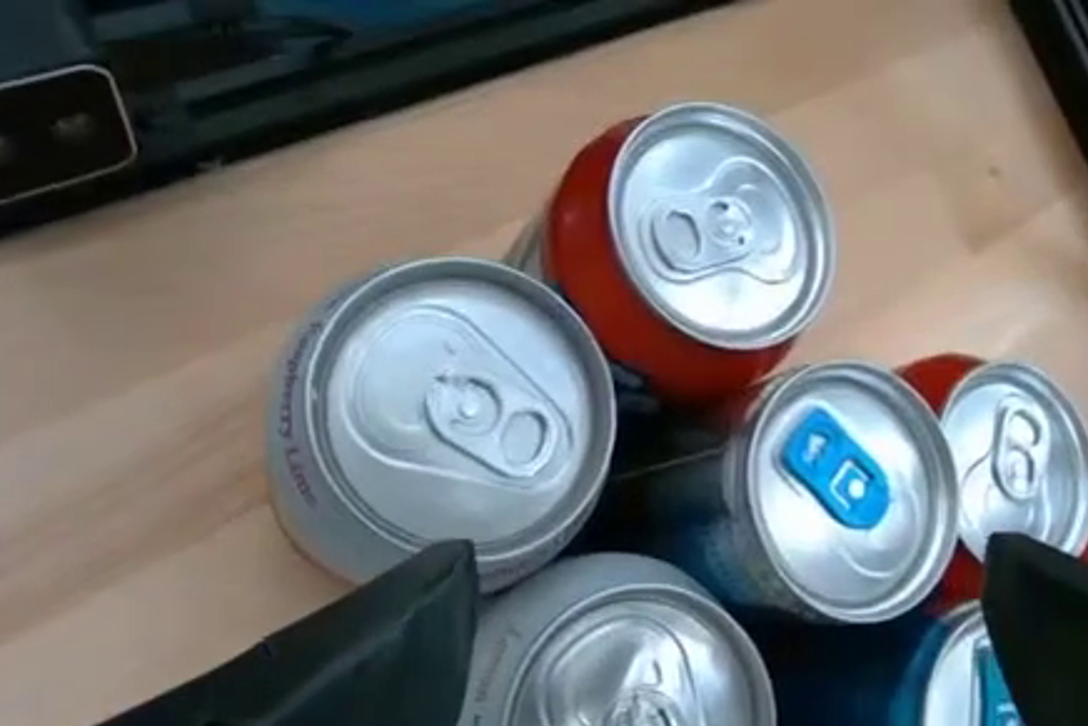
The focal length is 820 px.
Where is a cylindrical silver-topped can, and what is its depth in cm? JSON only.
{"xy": [440, 425], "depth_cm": 14.5}
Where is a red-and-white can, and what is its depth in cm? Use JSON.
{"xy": [680, 240], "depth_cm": 17.3}
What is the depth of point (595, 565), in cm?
15.9
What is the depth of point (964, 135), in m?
0.38
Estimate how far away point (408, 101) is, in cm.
27.7
